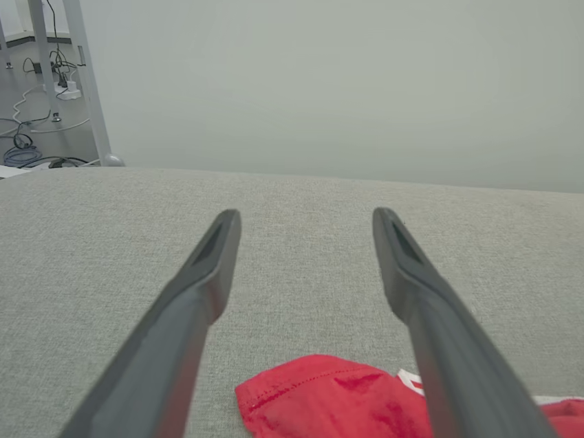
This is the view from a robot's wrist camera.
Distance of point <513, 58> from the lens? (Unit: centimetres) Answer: 55.3 cm
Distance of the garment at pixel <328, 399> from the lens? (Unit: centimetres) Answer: 19.0 cm
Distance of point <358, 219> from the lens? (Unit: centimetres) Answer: 36.1 cm
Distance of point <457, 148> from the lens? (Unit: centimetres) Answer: 66.0 cm
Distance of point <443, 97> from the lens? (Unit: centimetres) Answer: 59.8 cm
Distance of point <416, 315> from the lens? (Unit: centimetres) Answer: 7.6 cm
